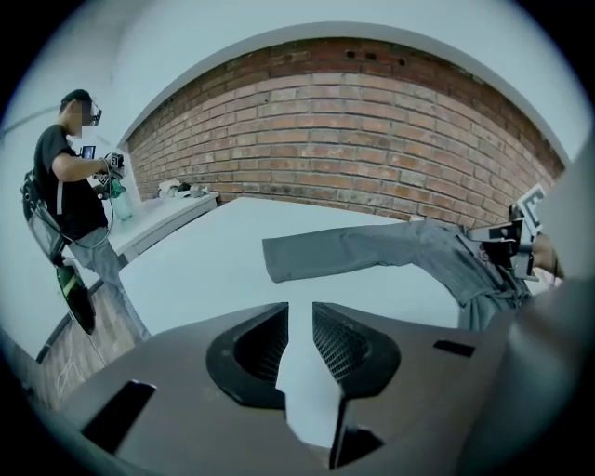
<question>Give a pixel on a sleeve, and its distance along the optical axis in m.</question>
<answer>x=353, y=250, 0.321 m</answer>
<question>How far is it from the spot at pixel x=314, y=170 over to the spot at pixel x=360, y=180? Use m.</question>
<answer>0.194 m</answer>
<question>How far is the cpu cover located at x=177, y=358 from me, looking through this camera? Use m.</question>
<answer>I can't find the cpu cover in this picture.</answer>
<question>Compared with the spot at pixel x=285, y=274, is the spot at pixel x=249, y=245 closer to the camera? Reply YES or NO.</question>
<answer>NO</answer>
